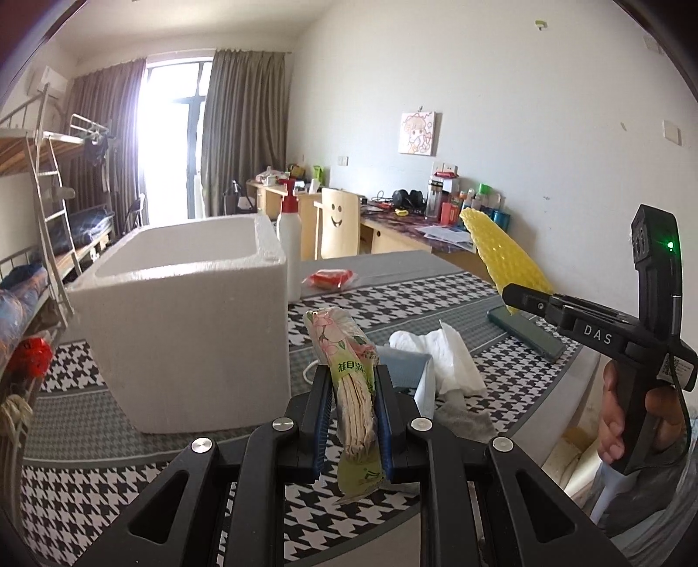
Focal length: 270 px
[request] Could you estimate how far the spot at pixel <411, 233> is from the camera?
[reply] approximately 0.966 m
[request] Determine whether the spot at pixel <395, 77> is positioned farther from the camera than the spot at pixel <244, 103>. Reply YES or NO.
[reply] NO
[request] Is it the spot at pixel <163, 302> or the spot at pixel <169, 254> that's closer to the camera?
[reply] the spot at pixel <163, 302>
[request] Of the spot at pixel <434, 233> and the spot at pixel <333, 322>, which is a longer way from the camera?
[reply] the spot at pixel <434, 233>
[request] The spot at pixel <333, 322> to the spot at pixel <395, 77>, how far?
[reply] approximately 2.101 m
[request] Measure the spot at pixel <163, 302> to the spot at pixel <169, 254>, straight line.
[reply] approximately 0.159 m
